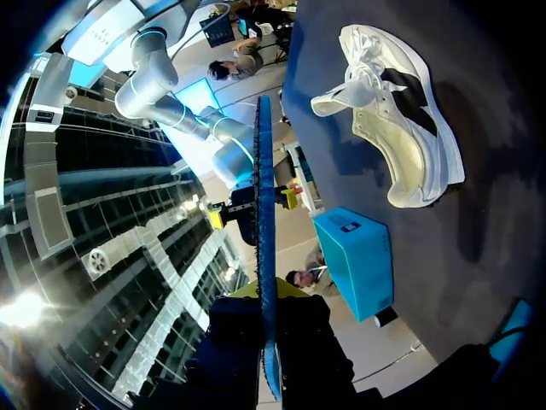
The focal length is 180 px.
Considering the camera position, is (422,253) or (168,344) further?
(168,344)

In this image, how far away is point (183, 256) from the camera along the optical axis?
18.463 feet

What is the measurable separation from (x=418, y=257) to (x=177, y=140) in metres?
2.114

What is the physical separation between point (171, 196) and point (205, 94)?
18.047 ft

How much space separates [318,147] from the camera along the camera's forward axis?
0.728 metres

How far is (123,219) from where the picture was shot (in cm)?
386.7

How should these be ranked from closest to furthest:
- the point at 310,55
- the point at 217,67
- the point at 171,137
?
the point at 310,55, the point at 217,67, the point at 171,137

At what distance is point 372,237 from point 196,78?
267.6 centimetres

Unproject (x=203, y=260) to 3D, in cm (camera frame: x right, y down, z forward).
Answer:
(-248.7, 189.3, 611.2)

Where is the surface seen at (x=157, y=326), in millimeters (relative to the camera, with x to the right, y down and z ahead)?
(-3009, 3100, 3299)

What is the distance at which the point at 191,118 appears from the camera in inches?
18.45

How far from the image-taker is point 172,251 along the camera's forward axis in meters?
5.149

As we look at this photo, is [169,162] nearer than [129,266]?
No

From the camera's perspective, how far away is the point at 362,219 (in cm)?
52.6

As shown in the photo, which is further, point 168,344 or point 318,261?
point 168,344

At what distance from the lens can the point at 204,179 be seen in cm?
234.7

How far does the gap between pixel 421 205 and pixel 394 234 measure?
0.852 ft

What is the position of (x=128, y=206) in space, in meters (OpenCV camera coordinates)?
(-4.255, -0.089, 4.141)

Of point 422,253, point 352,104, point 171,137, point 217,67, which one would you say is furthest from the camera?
point 171,137

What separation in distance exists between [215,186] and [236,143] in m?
2.093

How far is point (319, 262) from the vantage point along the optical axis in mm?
1742

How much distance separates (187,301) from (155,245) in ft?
6.596

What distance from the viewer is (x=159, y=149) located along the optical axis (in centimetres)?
572.1
